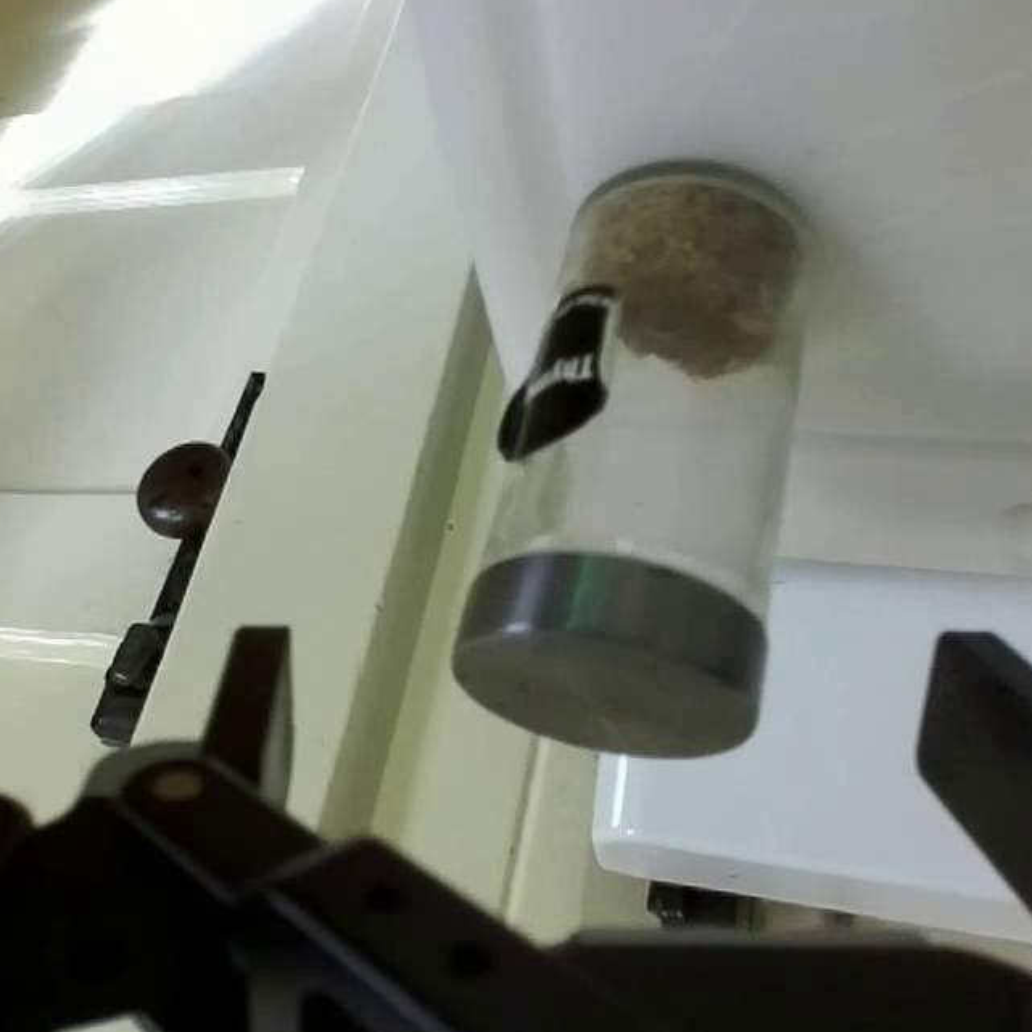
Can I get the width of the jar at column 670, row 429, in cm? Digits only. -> 4.6
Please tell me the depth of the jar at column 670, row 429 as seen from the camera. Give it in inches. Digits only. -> 6.9
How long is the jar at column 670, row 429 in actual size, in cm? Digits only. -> 9.9
